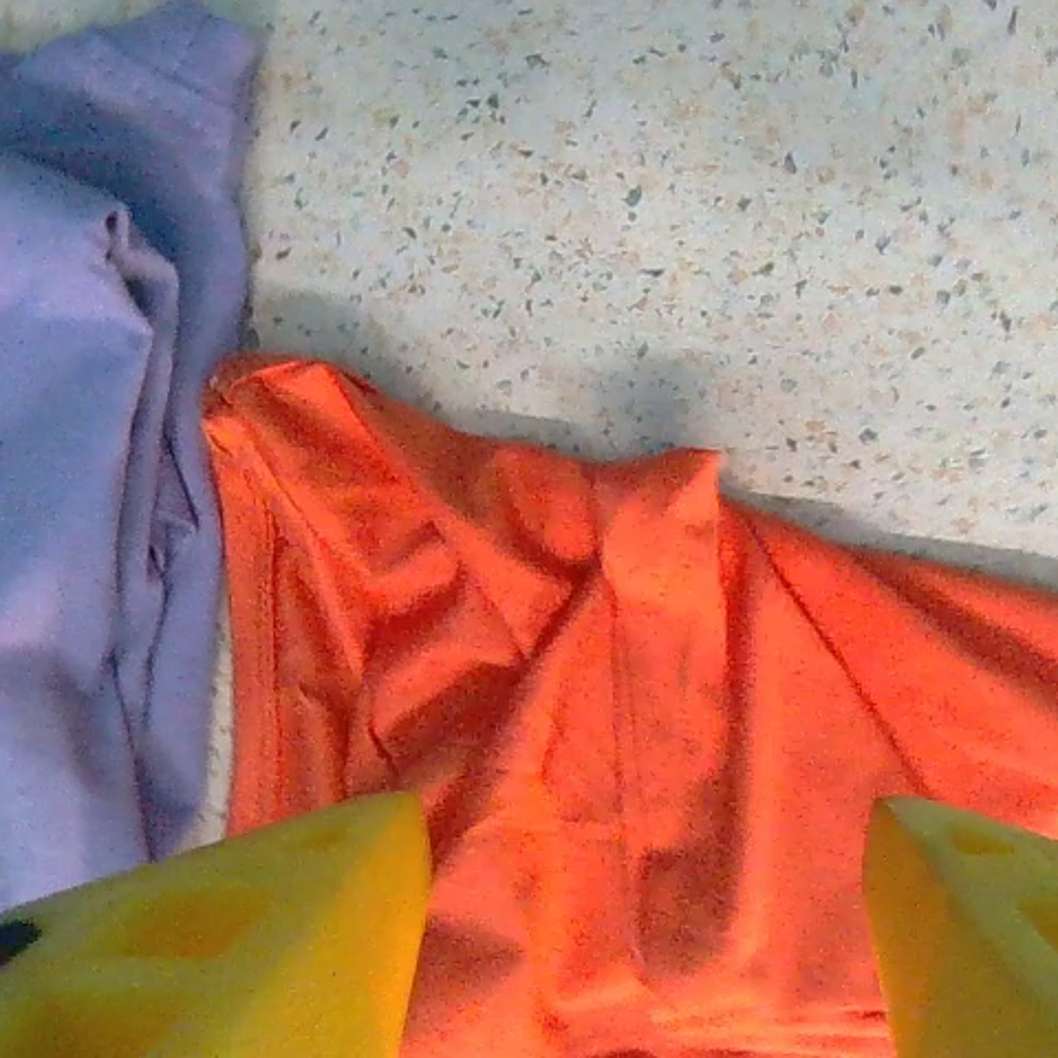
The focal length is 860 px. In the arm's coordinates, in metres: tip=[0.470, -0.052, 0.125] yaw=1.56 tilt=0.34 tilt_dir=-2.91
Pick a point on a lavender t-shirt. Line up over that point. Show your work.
Lavender t-shirt: pixel (60, 552)
Where the gripper would land: (684, 617)
Error right in the image ≈ -0.131 m
Error up in the image ≈ 0.017 m
Image right, in the arm's axes = (cos(yaw), sin(yaw)) = (cos(1.56), sin(1.56)) = (0.011, 1.000)
Image up, in the arm's axes = (-sin(yaw), cos(yaw)) = (-1.000, 0.011)
Move = error right · image right + error up · image up = -0.131 · (0.011, 1.000) + 0.017 · (-1.000, 0.011) = (-0.018, -0.131) m
Target = tip + move = (0.470, -0.052) + (-0.018, -0.131) = (0.452, -0.183) m
Length of the move = √((-0.018)² + (-0.131)²) = 0.132 m
Lined up before moving (within 0.02 m)? 0.132 ≥ 0.02, so no
